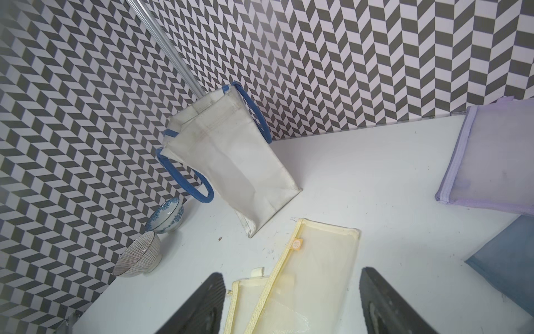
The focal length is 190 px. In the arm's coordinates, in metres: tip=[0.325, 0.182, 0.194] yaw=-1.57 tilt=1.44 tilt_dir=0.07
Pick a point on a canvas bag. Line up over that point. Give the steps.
Canvas bag: at (239, 170)
Where the gripper would land: below the image
Error right in the image ≈ -0.117 m
Error up in the image ≈ 0.245 m
Image right, in the arm's axes = (cos(yaw), sin(yaw)) = (cos(-1.57), sin(-1.57)) = (0.001, -1.000)
Image up, in the arm's axes = (-sin(yaw), cos(yaw)) = (1.000, 0.001)
Move = error right × image right + error up × image up = -0.117 × (0.001, -1.000) + 0.245 × (1.000, 0.001) = (0.245, 0.117) m
New position = tip + move = (0.325, 0.182) + (0.245, 0.117) = (0.570, 0.299) m
Distance to move = √(0.245² + 0.117²) = 0.272 m
Already lined up (within 0.02 m)? 0.272 ≥ 0.02, so no
